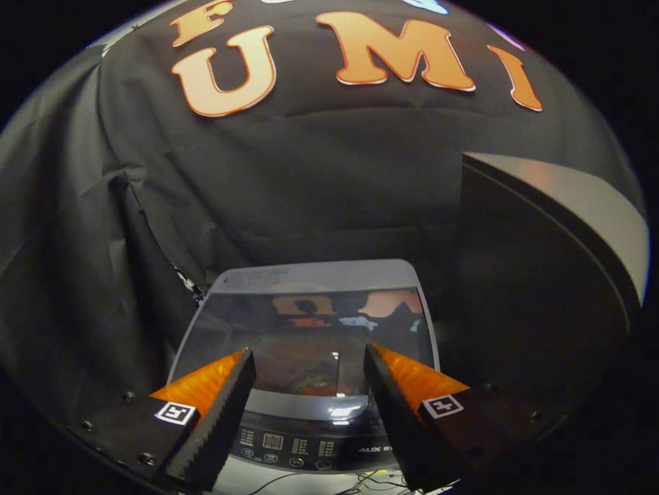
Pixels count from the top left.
**Estimate the depth separation of point <174, 338> relative to point <444, 409>. Give it in mm.**
659 millimetres

**Estimate the depth separation of point <163, 155> relative to point <272, 110>. Give it in mm.**
77 millimetres

**Estimate the depth separation of point <282, 250> relative to point <229, 193>. Give it in mm.**
124 millimetres

**Are the camera and point <167, 123> separated by more than 340 millimetres? Write 1 for yes and 0 for no.**
1

